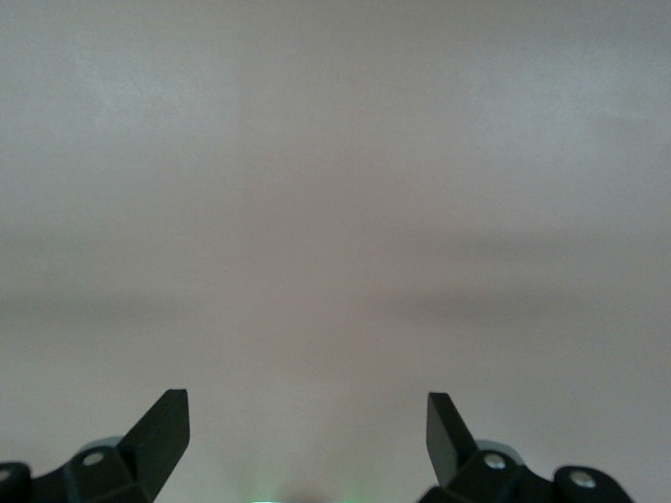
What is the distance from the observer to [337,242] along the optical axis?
0.56 metres

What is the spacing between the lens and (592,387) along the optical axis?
2.070 ft

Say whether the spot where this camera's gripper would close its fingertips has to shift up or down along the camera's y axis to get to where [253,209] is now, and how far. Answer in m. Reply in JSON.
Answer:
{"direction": "up", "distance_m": 0.119}

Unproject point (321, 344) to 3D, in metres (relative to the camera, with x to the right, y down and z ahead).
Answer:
(-0.025, 0.135, 0.600)

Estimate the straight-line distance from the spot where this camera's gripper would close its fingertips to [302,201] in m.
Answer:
0.41

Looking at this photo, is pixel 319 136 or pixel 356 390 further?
pixel 356 390

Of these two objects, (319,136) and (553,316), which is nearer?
(319,136)

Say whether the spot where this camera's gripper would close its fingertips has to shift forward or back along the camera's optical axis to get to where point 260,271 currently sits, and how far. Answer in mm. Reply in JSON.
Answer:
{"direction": "forward", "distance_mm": 406}

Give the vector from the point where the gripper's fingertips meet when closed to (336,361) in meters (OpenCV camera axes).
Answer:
(0.007, 0.102, 0.444)

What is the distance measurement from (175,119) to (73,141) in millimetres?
136

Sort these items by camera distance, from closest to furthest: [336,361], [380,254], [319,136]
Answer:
[319,136], [380,254], [336,361]

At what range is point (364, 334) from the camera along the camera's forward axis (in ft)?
1.96

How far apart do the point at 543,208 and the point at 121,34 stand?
589mm

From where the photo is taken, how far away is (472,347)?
608 millimetres

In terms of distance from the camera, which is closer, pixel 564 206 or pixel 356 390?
pixel 564 206

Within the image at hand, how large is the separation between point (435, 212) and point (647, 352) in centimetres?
40.6

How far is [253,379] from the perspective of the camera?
2.008 feet

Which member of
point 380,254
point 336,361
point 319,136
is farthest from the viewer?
point 336,361

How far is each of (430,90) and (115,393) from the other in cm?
62.8

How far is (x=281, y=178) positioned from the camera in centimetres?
53.8

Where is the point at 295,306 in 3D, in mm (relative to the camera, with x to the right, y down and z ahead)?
(-62, 77, 584)

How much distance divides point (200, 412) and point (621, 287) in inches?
25.93

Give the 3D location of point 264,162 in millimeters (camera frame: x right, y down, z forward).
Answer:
(-96, -118, 533)

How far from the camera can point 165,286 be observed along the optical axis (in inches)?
22.50

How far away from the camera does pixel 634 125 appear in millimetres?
533

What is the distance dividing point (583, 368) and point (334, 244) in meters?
0.43

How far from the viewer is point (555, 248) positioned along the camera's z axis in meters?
0.57
